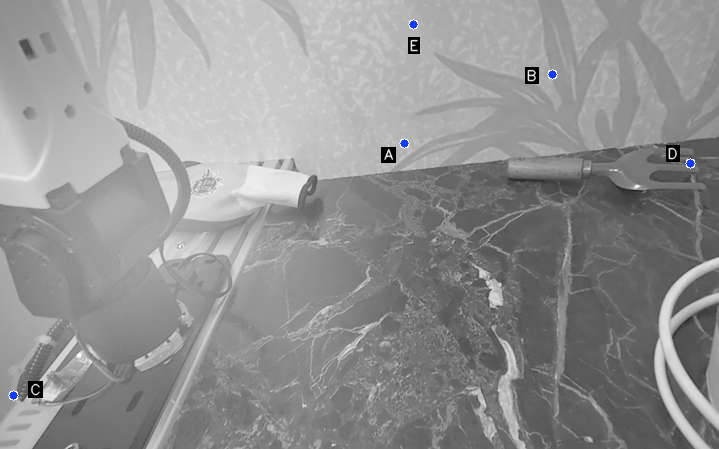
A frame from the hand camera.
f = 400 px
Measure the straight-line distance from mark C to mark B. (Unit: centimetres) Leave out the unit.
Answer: 61.6
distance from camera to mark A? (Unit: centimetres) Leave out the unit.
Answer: 57.5
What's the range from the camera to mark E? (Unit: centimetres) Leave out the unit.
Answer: 50.0
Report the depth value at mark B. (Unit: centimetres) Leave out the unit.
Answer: 50.5
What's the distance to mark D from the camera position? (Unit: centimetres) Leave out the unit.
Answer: 40.2
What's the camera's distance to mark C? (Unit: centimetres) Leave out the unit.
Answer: 33.2
